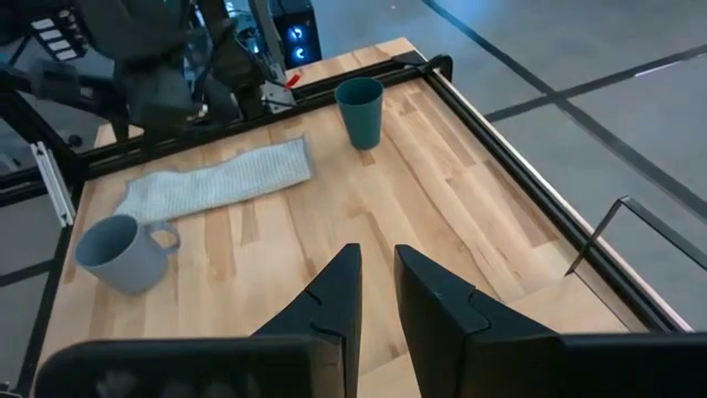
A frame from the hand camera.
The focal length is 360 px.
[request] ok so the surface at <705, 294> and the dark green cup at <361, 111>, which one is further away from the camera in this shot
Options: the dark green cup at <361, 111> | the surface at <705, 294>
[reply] the surface at <705, 294>
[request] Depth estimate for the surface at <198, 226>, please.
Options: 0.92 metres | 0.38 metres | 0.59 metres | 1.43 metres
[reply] 0.59 metres
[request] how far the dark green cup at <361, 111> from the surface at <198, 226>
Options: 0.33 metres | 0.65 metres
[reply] 0.33 metres
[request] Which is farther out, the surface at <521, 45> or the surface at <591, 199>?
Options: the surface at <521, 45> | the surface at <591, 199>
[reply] the surface at <521, 45>
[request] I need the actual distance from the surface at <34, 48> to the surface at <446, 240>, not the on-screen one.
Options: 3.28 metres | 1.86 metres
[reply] 1.86 metres
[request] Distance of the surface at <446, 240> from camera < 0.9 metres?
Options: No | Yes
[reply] Yes
